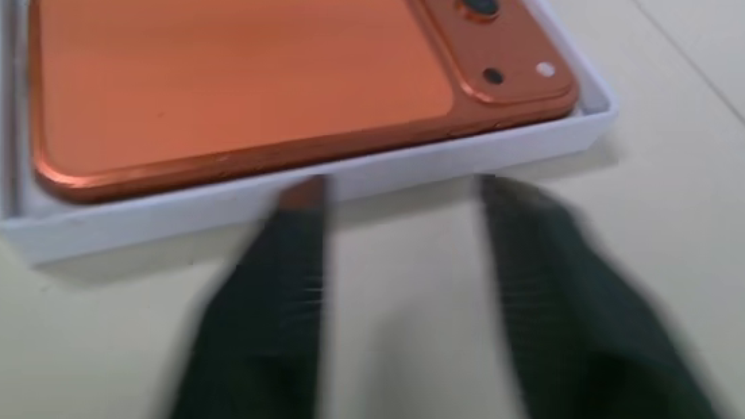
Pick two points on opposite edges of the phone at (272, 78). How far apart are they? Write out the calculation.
Real size ≈ 16.2 cm
Edge pixels: (31, 90), (566, 64)
Size in the image = √((566 − 31)² + (90 − 64)²) = 536 px
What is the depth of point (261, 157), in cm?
12.4
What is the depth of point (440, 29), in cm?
18.0
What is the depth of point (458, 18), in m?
0.18
